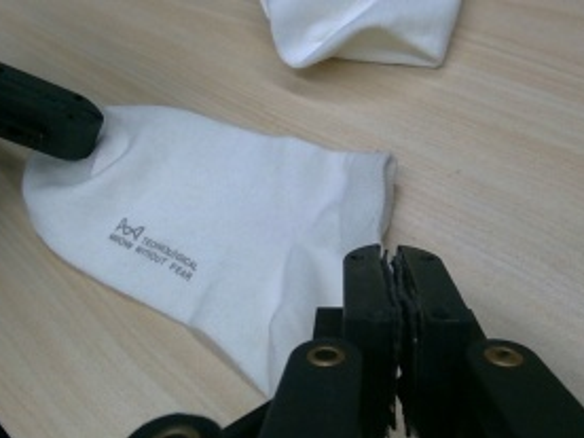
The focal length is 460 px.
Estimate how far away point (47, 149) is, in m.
0.186
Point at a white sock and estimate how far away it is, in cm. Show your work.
Position in the image: (373, 30)
Endpoints: (274, 33), (449, 33)
Size in pixels = 449 - 274 = 175 px
Actual size ≈ 7.2 cm
Distance = focal length * actual size / size in pixels = 460 * 7.2 / 175 = 18.9 cm
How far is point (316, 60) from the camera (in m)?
0.189
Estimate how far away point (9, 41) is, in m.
0.262
